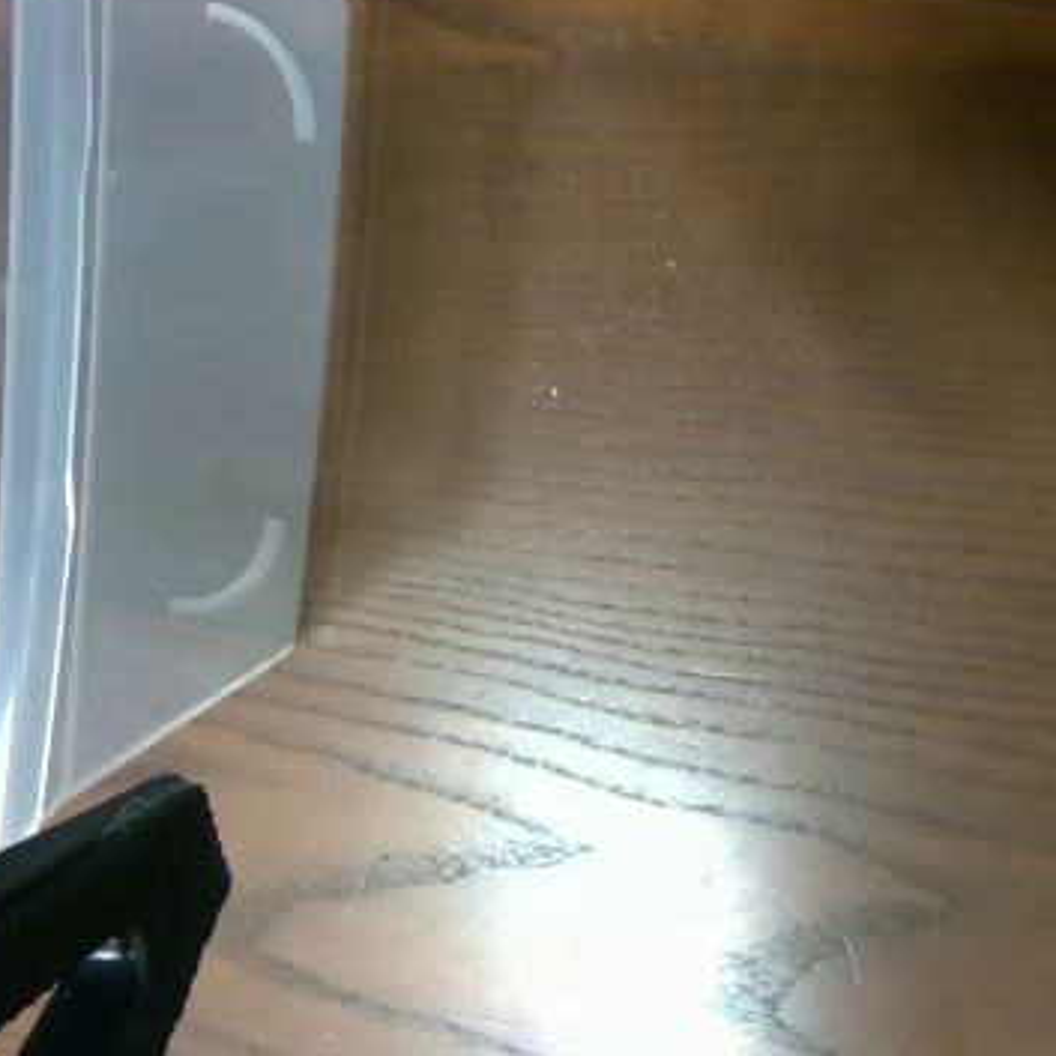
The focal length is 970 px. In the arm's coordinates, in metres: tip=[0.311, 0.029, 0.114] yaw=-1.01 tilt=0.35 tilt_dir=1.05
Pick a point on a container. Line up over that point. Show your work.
Container: at (28, 154)
Going straight down, the gripper lands at: (766, 603)
Offset right in the picture ≈ -0.107 m
Offset up in the picture ≈ 0.082 m
Picture right, in the arm's axes = (cos(yaw), sin(yaw)) = (cos(-1.01), sin(-1.01)) = (0.532, -0.847)
Picture up, in the arm's axes = (-sin(yaw), cos(yaw)) = (0.847, 0.532)
Move = offset right * picture right + offset up * picture up = -0.107 * (0.532, -0.847) + 0.082 * (0.847, 0.532) = (0.013, 0.134) m
Target = tip + move = (0.311, 0.029) + (0.013, 0.134) = (0.324, 0.163) m
Length of the move = sqrt(0.013^2 + 0.134^2) = 0.135 m
Lined up before moving (within 0.02 m)? 0.135 >= 0.02, so no
